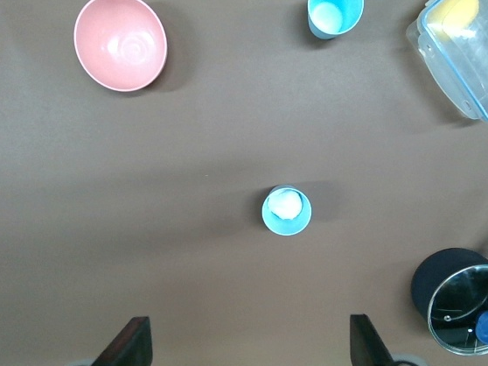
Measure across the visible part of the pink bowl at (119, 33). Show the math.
True span ≈ 13.1 cm
Edges: (80, 61), (159, 21)
Apparent span = √((159 - 80)² + (61 - 21)²) = 89 px
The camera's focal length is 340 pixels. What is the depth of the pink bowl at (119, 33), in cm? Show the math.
Distance from the camera = focal length × true span / apparent span = 340 × 13.1 / 89 = 50.0 cm
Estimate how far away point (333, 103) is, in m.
0.560
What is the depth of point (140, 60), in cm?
53.2
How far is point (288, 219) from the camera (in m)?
0.582
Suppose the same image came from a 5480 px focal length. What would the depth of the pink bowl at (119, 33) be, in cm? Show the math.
Distance from the camera = focal length × true span / apparent span = 5480 × 13.1 / 89 = 806.6 cm
